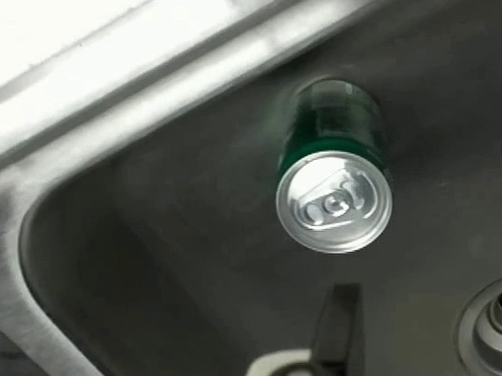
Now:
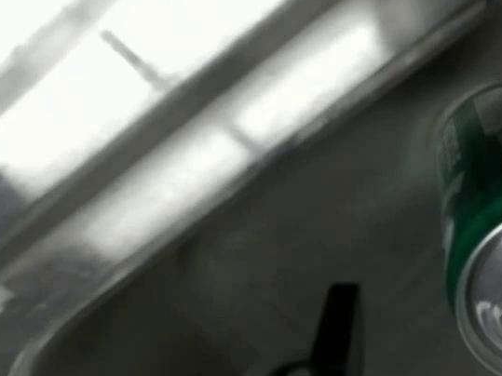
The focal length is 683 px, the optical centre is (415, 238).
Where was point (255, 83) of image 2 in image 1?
[176, 75]
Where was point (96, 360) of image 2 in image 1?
[65, 212]
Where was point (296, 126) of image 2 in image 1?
[194, 97]
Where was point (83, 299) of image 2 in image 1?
[72, 172]
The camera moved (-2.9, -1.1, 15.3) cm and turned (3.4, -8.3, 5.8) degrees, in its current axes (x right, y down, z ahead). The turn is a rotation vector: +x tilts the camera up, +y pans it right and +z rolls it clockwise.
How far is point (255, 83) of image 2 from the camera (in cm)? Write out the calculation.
Match in image 1: (176, 75)
Lens distortion: small
Corrected for the turn = (176, 75) rotated by (-3.4, 8.3, -5.8) degrees = (272, 142)
Disparity in y = 142 - 83 = 59 px
Pixels from centre = 142 - 238 = -96 px
Depth = (focal length * move down - pixels from centre * move ahead) / disparity = (683 * (-1.1) - (-96) * 15.3) / 59 = (-751.3 - (-1468.8)) / 59 = 717.5 / 59 = 12.2 cm
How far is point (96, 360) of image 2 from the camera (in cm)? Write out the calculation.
Match in image 1: (65, 212)
Lens distortion: small
Corrected for the turn = (65, 212) rotated by (-3.4, 8.3, -5.8) degrees = (183, 281)
Disparity in x = 183 - 96 = 87 px
Pixels from centre = 183 - 415 = -232 px
Depth = (focal length * move right - pixels from centre * move ahead) / disparity = (683 * (-2.9) - (-232) * 15.3) / 87 = (-1980.7 - (-3549.6)) / 87 = 1568.9 / 87 = 18.0 cm
